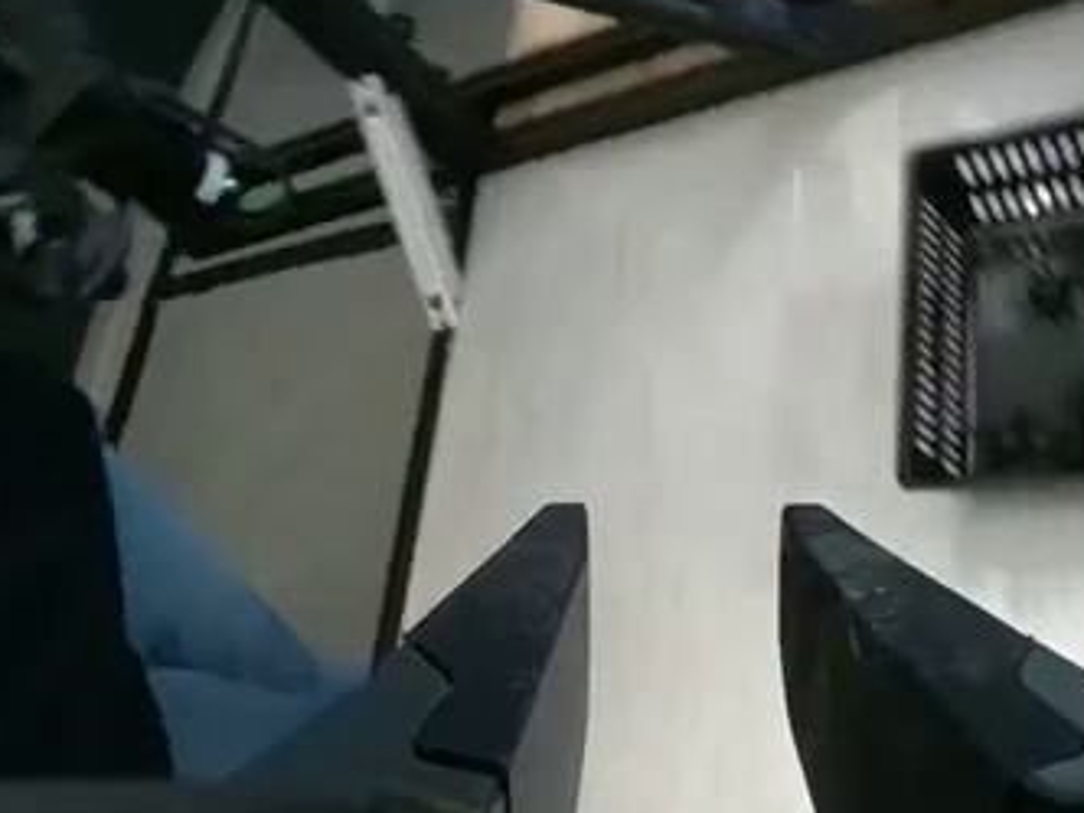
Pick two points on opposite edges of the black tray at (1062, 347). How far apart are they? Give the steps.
Physical size ≈ 14.1 cm
Edges: (1050, 122), (1068, 471)
Size in pixels = √((1068 - 1050)² + (471 - 122)²) = 349 px
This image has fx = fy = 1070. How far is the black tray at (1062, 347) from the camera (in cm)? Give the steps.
Distance from the camera = focal length · physical size / size in pixels = 1070 · 14.1 / 349 = 43.2 cm
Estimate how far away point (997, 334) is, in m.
0.455
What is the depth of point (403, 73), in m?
0.613
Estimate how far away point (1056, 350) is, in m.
0.438
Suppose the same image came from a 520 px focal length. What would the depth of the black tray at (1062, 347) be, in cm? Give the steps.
Distance from the camera = focal length · physical size / size in pixels = 520 · 14.1 / 349 = 21.0 cm
